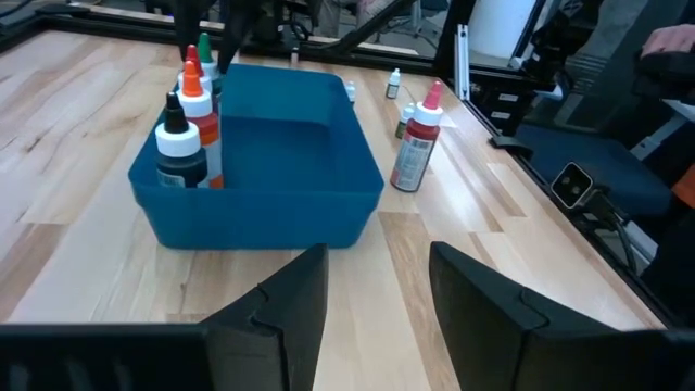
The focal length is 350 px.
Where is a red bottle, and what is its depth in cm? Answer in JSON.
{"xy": [420, 135], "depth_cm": 35.6}
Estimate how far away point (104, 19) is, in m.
0.646
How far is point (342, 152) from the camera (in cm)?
40.7
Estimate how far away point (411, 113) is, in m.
0.478
